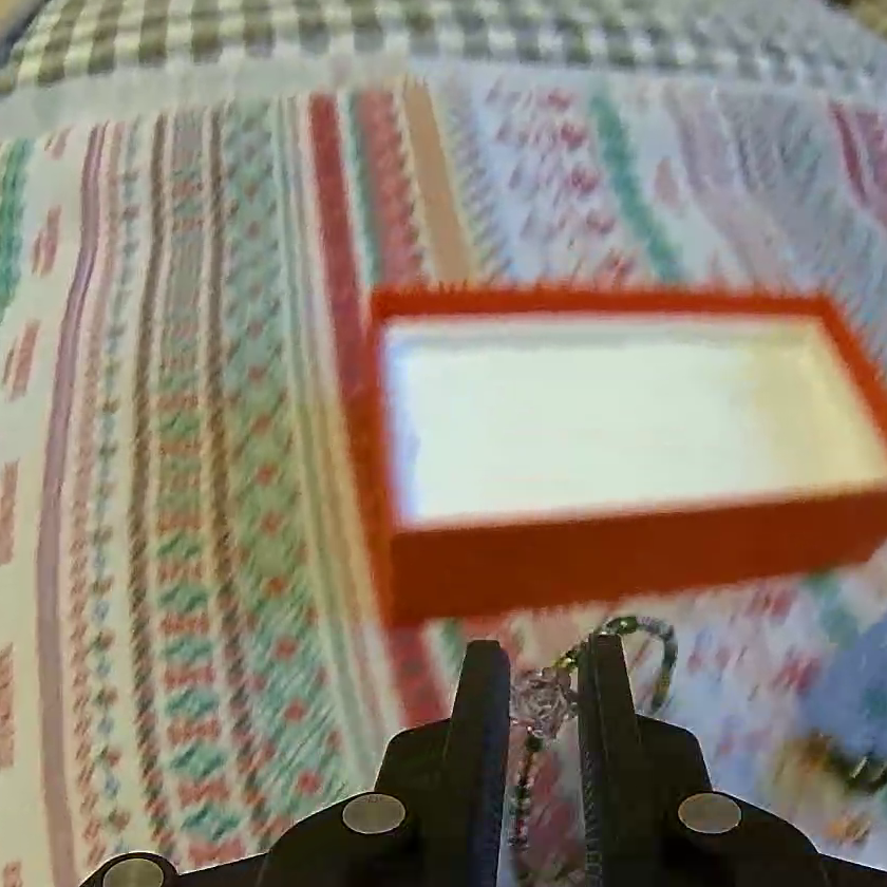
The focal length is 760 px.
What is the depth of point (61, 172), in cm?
30.6
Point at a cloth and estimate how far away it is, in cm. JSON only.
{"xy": [50, 417], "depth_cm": 24.4}
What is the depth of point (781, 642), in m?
0.246
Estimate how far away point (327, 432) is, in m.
0.262
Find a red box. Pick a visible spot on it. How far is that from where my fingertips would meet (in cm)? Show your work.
Where the fingertips would meet: pixel (551, 640), depth ≈ 13.1 cm
Red box: pixel (495, 565), depth ≈ 21.6 cm
Forward = object depth − fingertip depth = 21.6 − 13.1 = 8.5 cm
Right of the fingertips ≈ -1.6 cm
Down from the fingertips ≈ 0.0 cm
Total distance = √(forward² + right² + down²) = √(8.5² + (-1.6)² + 0.0²) = 8.6 cm
